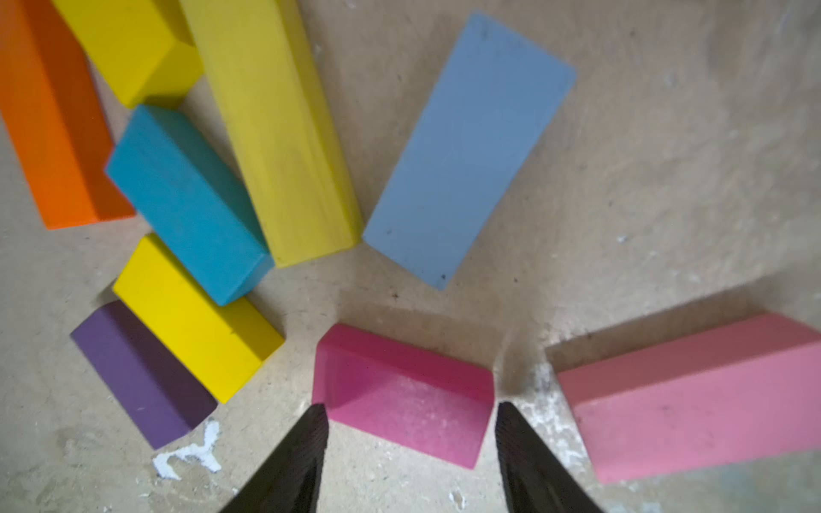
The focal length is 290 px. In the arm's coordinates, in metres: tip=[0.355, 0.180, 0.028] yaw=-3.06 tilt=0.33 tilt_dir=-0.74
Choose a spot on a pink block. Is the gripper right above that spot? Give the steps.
Pink block: at (417, 398)
Where the gripper would land: (411, 416)
Offset right in the picture ≈ 0.002 m
Offset up in the picture ≈ 0.007 m
Picture right, in the arm's axes = (cos(yaw), sin(yaw)) = (cos(-3.06), sin(-3.06)) = (-0.997, -0.082)
Picture up, in the arm's axes = (-sin(yaw), cos(yaw)) = (0.082, -0.997)
Move = offset right · picture right + offset up · picture up = 0.002 · (-0.997, -0.082) + 0.007 · (0.082, -0.997) = (-0.001, -0.007) m
New position = tip + move = (0.355, 0.180) + (-0.001, -0.007) = (0.354, 0.173) m
Length of the move = √((-0.001)² + (-0.007)²) = 0.007 m
Lined up (within 0.02 m)? 0.007 < 0.02, so yes
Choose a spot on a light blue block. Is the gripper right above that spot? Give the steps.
Light blue block: at (503, 86)
Where the gripper would land: (411, 416)
Offset right in the picture ≈ 0.022 m
Offset up in the picture ≈ 0.092 m
Picture right, in the arm's axes = (cos(yaw), sin(yaw)) = (cos(-3.06), sin(-3.06)) = (-0.997, -0.082)
Picture up, in the arm's axes = (-sin(yaw), cos(yaw)) = (0.082, -0.997)
Move = offset right · picture right + offset up · picture up = 0.022 · (-0.997, -0.082) + 0.092 · (0.082, -0.997) = (-0.014, -0.094) m
New position = tip + move = (0.355, 0.180) + (-0.014, -0.094) = (0.341, 0.086) m
Length of the move = √((-0.014)² + (-0.094)²) = 0.095 m
Lined up (within 0.02 m)? 0.095 ≥ 0.02, so no
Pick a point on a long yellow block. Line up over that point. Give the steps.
Long yellow block: at (249, 34)
Where the gripper would land: (411, 416)
Offset right in the picture ≈ -0.047 m
Offset up in the picture ≈ 0.108 m
Picture right, in the arm's axes = (cos(yaw), sin(yaw)) = (cos(-3.06), sin(-3.06)) = (-0.997, -0.082)
Picture up, in the arm's axes = (-sin(yaw), cos(yaw)) = (0.082, -0.997)
Move = offset right · picture right + offset up · picture up = -0.047 · (-0.997, -0.082) + 0.108 · (0.082, -0.997) = (0.056, -0.104) m
New position = tip + move = (0.355, 0.180) + (0.056, -0.104) = (0.411, 0.076) m
Length of the move = √(0.056² + (-0.104)²) = 0.118 m
Already lined up (within 0.02 m)? 0.118 ≥ 0.02, so no
